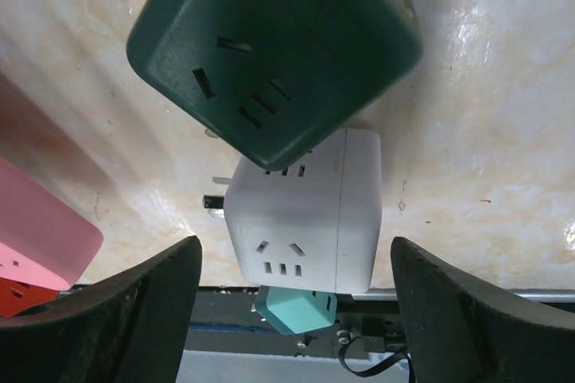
[request] If x increases rightward in the image, is the image x of the white cube plug at pixel [303, 211] minus the image x of the pink power strip at pixel [19, 231] positive or negative? Answer in JSON.
[reply] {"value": "positive"}
[request] A vertical partition drawn in the image halfway between the white cube plug at pixel [303, 211] and the pink power strip at pixel [19, 231] splits the picture in two. Which part holds the white cube plug at pixel [303, 211]: right or left? Answer in JSON.
[reply] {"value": "right"}
